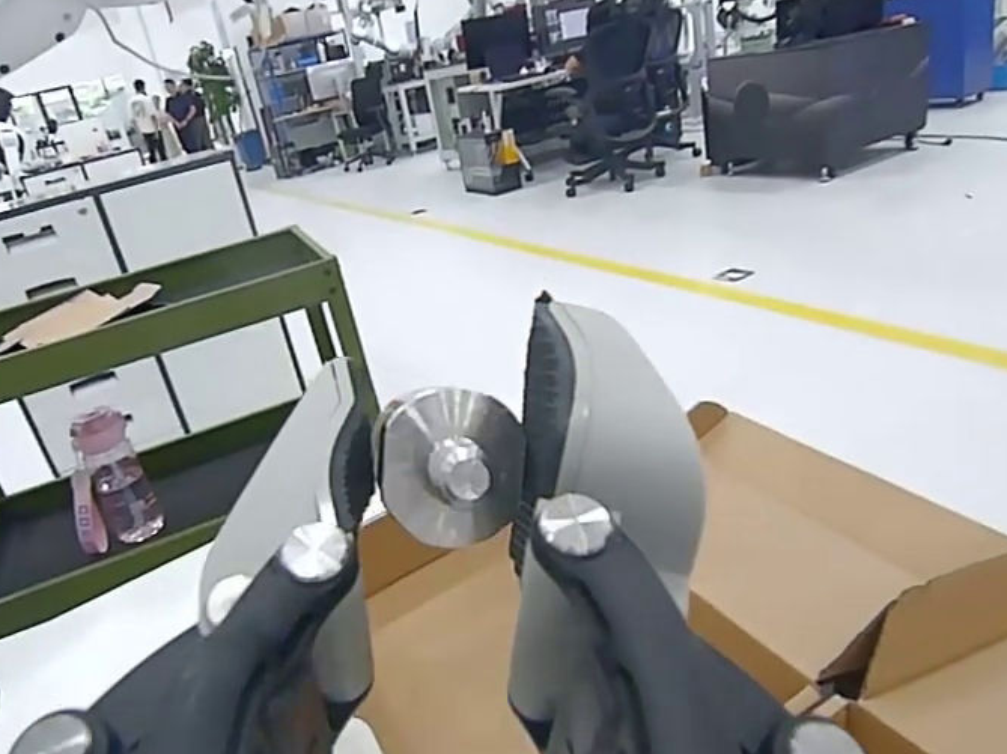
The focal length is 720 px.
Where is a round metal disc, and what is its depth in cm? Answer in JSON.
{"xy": [425, 477], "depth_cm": 11.6}
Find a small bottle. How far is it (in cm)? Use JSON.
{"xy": [110, 477], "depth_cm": 108.9}
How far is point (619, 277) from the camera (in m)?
2.84
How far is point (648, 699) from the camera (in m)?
0.07
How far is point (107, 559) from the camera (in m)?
1.09
